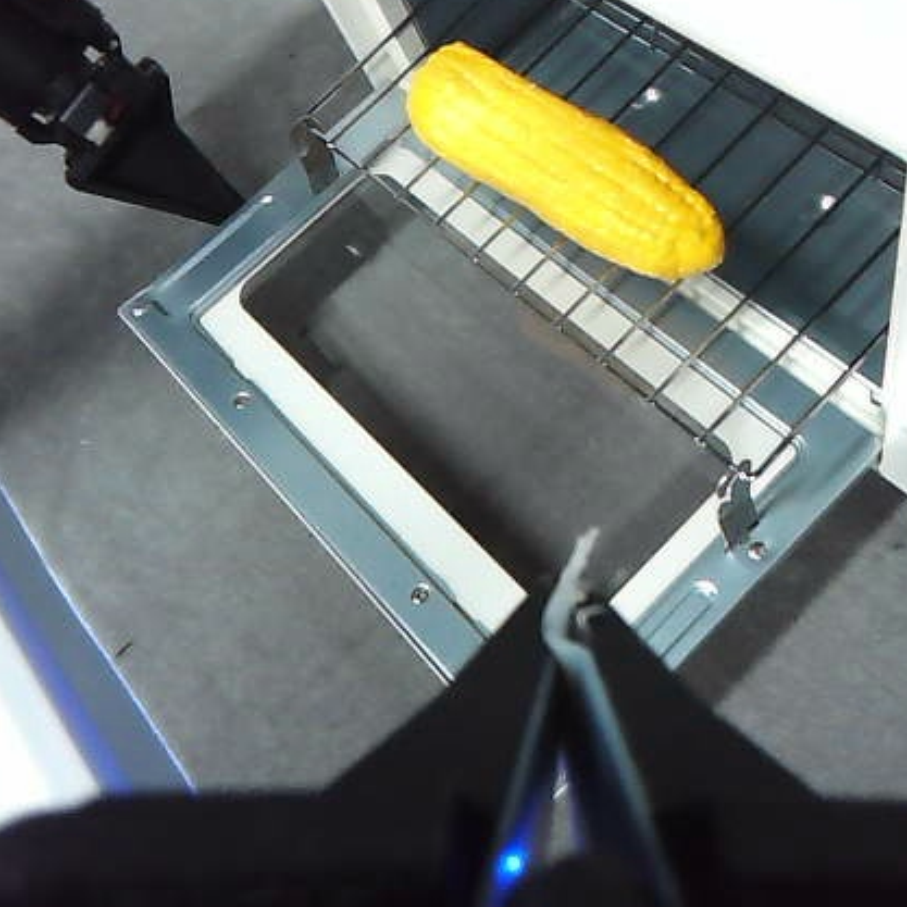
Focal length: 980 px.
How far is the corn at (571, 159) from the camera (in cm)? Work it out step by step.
True size: about 4.0 cm
Opposite edges: (537, 214), (599, 117)
Apparent size = sqrt((599 - 537)^2 + (214 - 117)^2) = 115 px
Depth = focal length * true size / apparent size = 980 * 4.0 / 115 = 34.1 cm
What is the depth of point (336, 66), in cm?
54.4
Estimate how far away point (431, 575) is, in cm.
37.8
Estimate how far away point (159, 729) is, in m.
0.405
